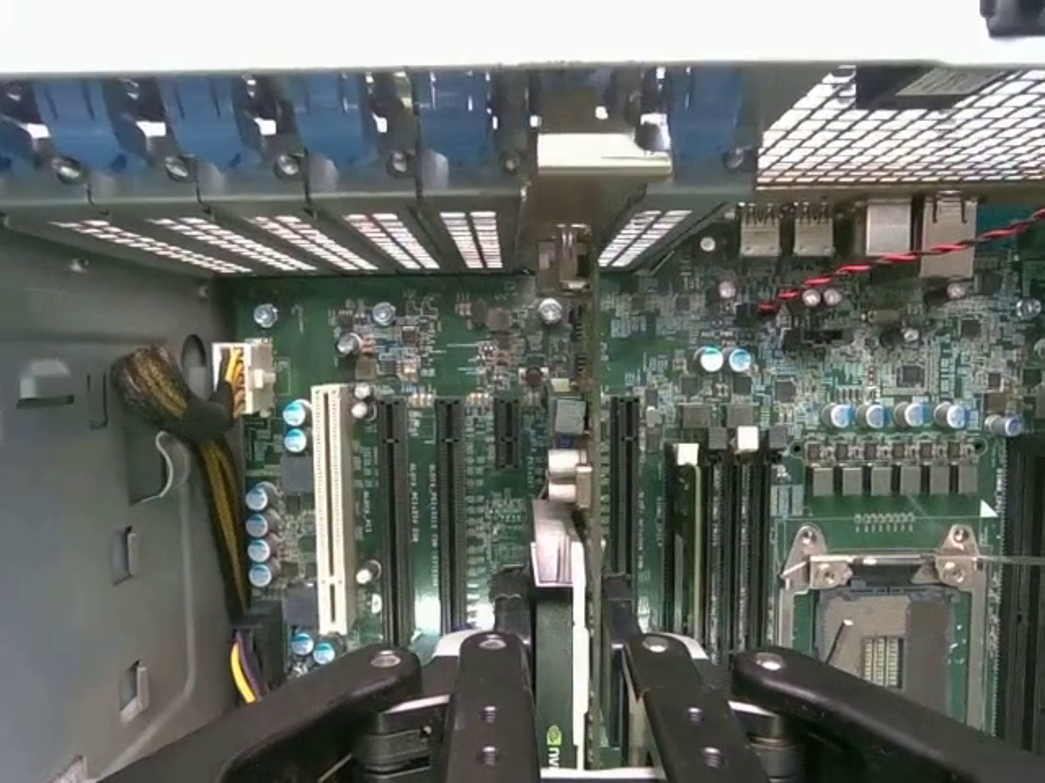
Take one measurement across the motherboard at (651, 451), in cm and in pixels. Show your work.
Real span ≈ 27.5 cm
Edges: (245, 420), (1005, 479)
Apparent span = √((1005 − 245)² + (479 − 420)²) = 762 px
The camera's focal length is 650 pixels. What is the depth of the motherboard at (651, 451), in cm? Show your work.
Distance from the camera = focal length × real span ÷ apparent span = 650 × 27.5 ÷ 762 = 23.5 cm
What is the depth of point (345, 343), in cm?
21.7
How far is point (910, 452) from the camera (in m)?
0.229
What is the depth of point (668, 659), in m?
0.101
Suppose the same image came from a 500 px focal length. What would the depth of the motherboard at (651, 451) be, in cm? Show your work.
Distance from the camera = focal length × real span ÷ apparent span = 500 × 27.5 ÷ 762 = 18.0 cm
